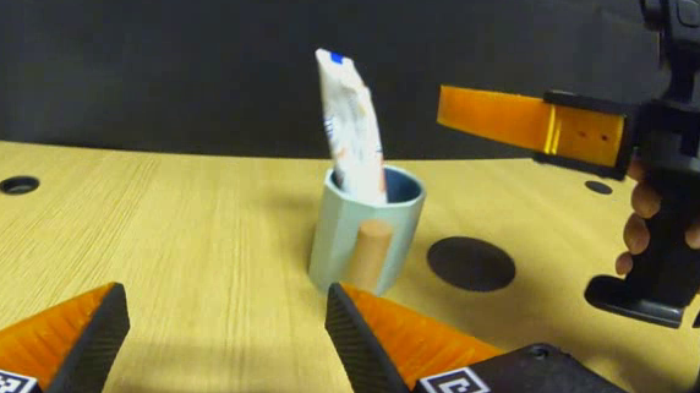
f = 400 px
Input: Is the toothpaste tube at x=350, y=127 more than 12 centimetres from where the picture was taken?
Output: Yes
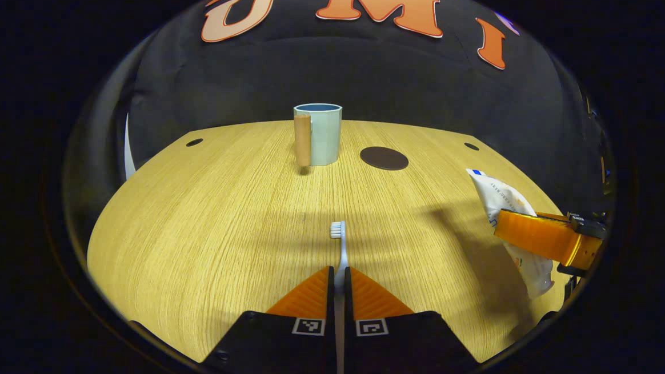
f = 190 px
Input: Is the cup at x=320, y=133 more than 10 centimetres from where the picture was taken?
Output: Yes
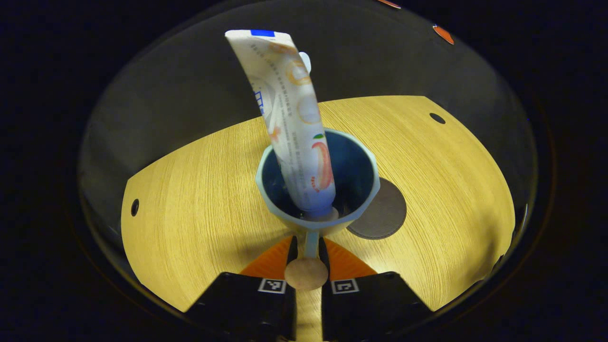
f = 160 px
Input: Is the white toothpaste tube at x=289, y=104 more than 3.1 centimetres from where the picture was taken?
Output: Yes
